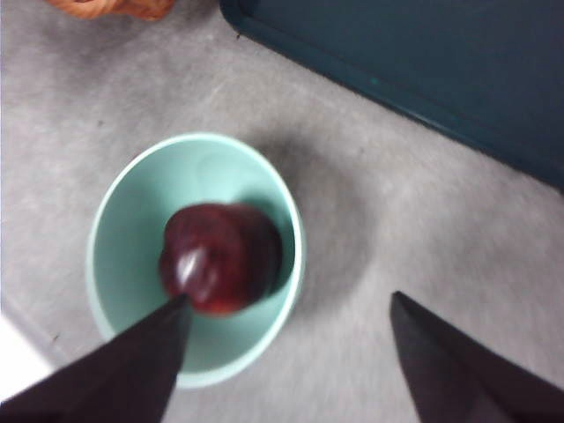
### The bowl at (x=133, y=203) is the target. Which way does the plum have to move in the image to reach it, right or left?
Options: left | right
left

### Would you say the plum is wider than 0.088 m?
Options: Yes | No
No

